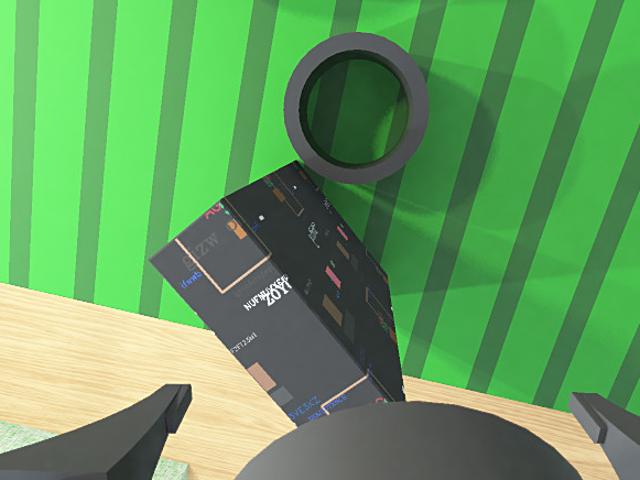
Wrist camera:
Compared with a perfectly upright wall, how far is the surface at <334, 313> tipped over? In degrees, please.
about 0°
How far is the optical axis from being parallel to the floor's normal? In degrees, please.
about 14°
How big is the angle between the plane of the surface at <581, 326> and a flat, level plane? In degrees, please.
about 0°
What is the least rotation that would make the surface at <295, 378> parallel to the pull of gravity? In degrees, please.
about 90°
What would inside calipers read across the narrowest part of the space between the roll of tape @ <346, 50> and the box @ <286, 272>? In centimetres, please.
about 1 cm
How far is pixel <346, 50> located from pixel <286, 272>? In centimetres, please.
about 18 cm
